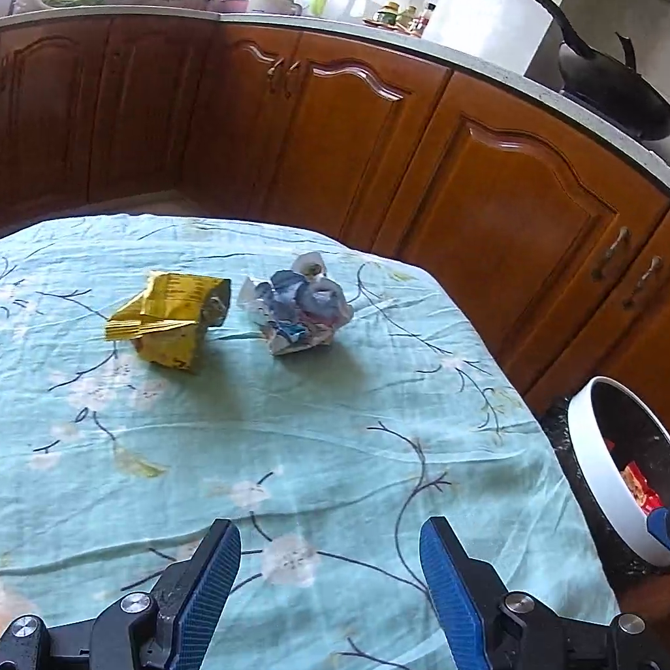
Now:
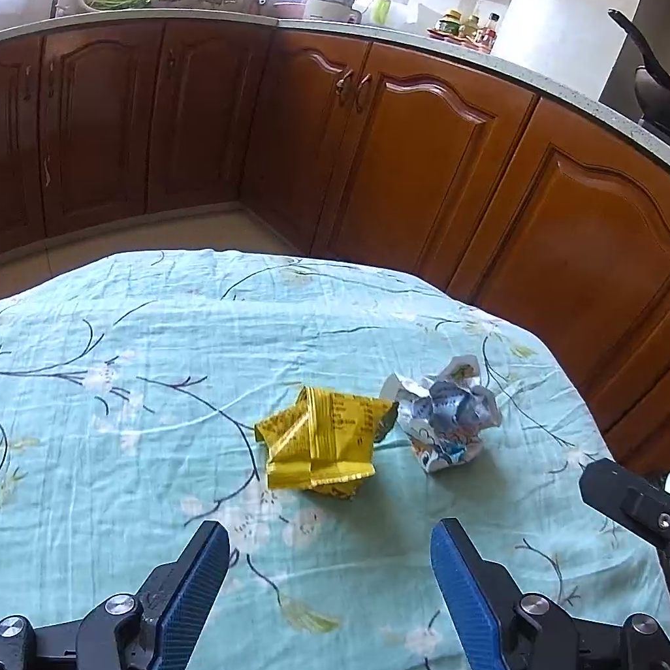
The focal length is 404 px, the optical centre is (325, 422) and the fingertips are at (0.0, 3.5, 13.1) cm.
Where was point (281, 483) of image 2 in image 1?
[115, 336]
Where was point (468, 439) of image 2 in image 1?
[314, 326]
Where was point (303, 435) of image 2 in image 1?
[139, 301]
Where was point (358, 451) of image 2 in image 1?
[185, 312]
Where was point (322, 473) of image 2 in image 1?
[149, 326]
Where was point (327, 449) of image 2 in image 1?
[157, 310]
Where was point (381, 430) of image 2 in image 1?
[216, 305]
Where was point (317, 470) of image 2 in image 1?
[145, 324]
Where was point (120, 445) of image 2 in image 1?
[12, 337]
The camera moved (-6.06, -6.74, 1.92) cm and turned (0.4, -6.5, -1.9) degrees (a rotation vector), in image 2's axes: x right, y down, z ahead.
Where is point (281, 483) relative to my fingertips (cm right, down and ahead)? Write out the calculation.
Match in image 1: (115, 336)
Lens distortion: too large to triangulate
Estimated depth ~ 16.1 cm
Right of the camera = (x - centre x) * depth / focal length = (281 - 325) * 16.1 / 404 = -1.8 cm
Down from the camera = (y - centre y) * depth / focal length = (483 - 422) * 16.1 / 404 = 2.4 cm
Offset = (right, down, depth) - fingertips = (-1.8, 2.4, 16.1) - (0.0, 3.5, 13.1) = (-1.8, -1.1, 3.0) cm
Between the fingers? no
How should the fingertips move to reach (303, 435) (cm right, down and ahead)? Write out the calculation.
Match in image 1: (139, 301)
Lens distortion: too large to triangulate
Estimated depth ~ 17.0 cm
Right of the camera = (x - centre x) * depth / focal length = (303 - 325) * 17.0 / 404 = -0.9 cm
Down from the camera = (y - centre y) * depth / focal length = (435 - 422) * 17.0 / 404 = 0.5 cm
Offset = (right, down, depth) - fingertips = (-0.9, 0.5, 17.0) - (0.0, 3.5, 13.1) = (-0.9, -3.0, 3.9) cm
Between the fingers? no
